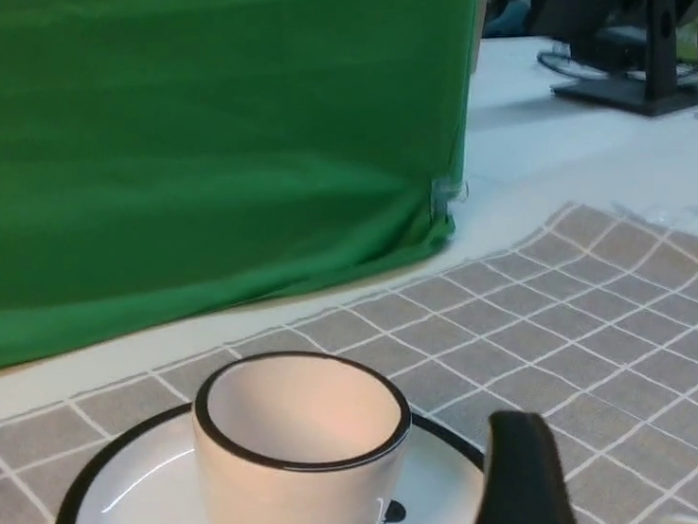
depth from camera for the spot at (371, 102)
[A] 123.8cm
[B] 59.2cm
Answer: B
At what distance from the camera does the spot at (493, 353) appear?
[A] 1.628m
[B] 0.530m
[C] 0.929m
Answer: B
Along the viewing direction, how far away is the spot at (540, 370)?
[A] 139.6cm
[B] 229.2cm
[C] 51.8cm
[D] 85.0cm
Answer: C
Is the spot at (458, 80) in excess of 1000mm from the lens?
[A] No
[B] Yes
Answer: A
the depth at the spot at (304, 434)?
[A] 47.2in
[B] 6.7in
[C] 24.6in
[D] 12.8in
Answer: D
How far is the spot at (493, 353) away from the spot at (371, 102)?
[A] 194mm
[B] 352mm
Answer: A
